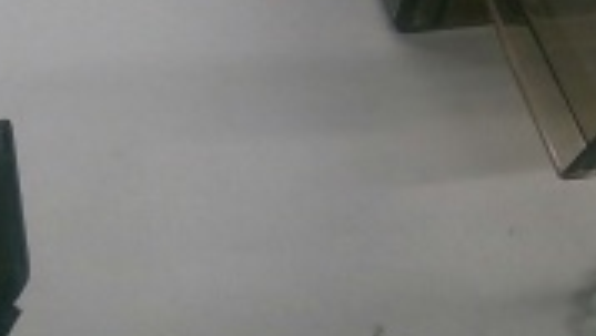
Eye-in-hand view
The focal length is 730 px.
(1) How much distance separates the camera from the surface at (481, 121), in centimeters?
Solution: Approximately 16.4 centimeters
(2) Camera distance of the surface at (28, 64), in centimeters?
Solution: Approximately 16.0 centimeters
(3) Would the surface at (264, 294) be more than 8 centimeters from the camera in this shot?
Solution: Yep
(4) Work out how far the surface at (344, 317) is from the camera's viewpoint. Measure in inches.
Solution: Approximately 5.3 inches
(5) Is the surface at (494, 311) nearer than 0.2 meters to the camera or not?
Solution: Yep
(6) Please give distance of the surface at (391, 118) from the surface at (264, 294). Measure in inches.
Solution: Approximately 2.0 inches
